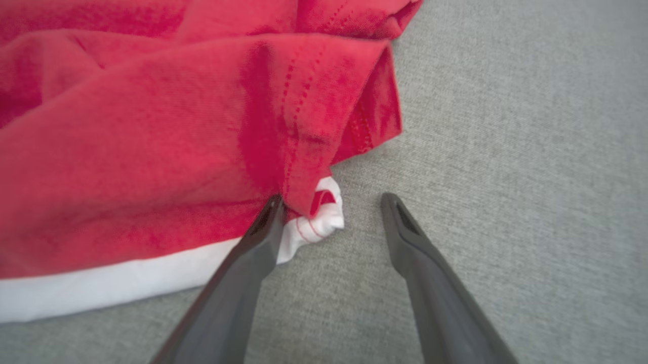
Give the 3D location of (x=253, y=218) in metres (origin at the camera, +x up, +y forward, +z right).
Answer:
(-0.014, 0.094, -0.026)

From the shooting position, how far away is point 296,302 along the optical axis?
0.088 m

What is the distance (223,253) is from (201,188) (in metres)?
0.026

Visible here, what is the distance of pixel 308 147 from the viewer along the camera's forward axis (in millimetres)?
72

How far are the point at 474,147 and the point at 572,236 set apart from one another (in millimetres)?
55

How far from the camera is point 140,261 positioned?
8.5 centimetres

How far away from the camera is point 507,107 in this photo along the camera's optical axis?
0.408 ft

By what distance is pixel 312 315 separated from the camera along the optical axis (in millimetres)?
87

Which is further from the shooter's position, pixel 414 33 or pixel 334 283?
pixel 414 33

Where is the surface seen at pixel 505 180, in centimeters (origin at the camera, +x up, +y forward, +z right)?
(0.1, 10.9, 8.0)

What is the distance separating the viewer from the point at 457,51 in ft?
0.447

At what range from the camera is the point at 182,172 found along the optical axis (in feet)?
0.249

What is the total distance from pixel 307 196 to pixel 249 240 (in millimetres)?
23

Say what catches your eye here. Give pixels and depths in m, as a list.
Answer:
- red cloth (151,127): 0.071 m

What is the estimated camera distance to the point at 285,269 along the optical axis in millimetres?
91

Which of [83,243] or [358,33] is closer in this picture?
[83,243]

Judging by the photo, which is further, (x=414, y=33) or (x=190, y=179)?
(x=414, y=33)

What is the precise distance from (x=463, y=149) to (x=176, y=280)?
0.127 m
